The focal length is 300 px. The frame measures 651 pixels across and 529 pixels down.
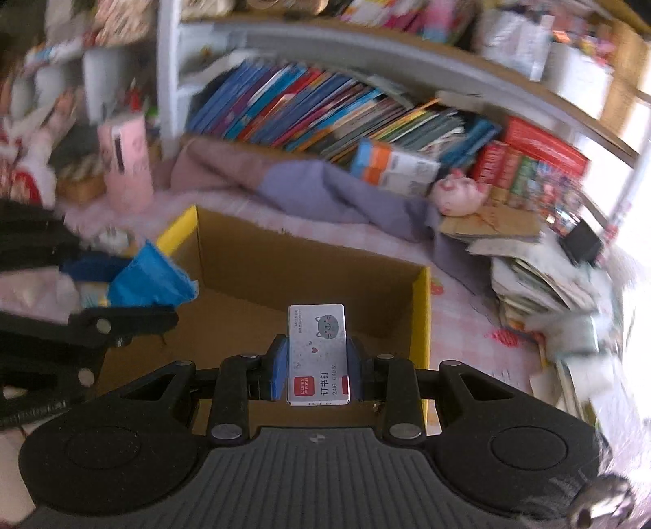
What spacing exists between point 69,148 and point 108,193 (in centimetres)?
29.3

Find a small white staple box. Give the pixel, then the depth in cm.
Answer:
(318, 354), 13.7 cm

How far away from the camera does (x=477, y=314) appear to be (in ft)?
1.30

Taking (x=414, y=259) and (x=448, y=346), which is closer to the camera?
(x=448, y=346)

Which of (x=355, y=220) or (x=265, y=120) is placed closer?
(x=355, y=220)

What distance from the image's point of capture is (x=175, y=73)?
1.567 feet

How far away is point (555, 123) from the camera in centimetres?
52.0

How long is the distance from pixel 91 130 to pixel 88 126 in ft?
0.06

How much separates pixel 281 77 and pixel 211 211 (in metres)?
0.40

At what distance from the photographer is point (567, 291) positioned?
0.32 m

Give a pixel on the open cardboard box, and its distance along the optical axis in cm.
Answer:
[309,261], 29.2 cm

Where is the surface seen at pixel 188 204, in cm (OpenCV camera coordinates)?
(-22.0, -11.8, 49.5)

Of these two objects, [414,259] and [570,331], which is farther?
[414,259]

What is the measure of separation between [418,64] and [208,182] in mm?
536

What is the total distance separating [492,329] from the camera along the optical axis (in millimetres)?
376

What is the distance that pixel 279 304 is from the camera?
0.35m

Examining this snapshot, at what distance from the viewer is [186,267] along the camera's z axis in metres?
0.30

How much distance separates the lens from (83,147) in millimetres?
524

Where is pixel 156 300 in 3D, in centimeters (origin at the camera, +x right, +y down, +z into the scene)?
(-8.2, 1.6, 14.4)
